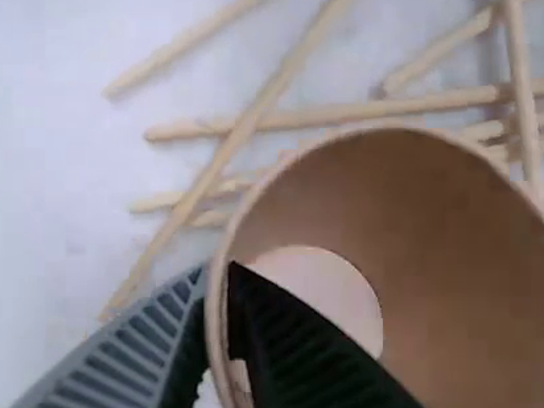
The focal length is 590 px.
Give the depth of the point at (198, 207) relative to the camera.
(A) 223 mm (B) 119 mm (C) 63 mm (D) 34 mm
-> (A) 223 mm
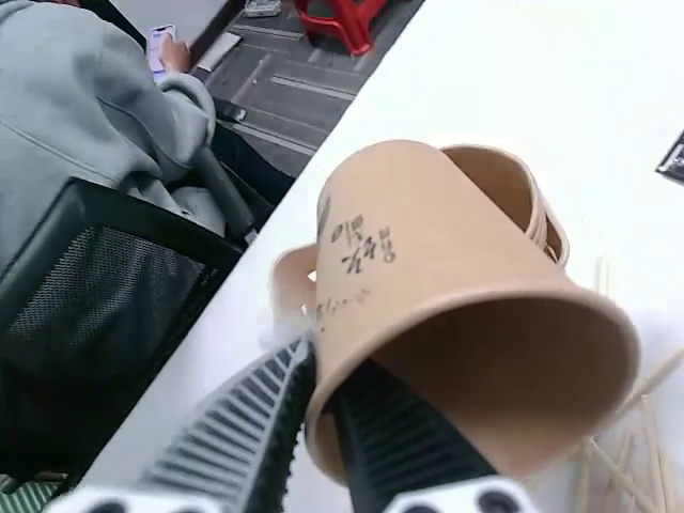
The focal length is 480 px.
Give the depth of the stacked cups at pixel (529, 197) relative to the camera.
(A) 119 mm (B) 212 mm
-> (B) 212 mm
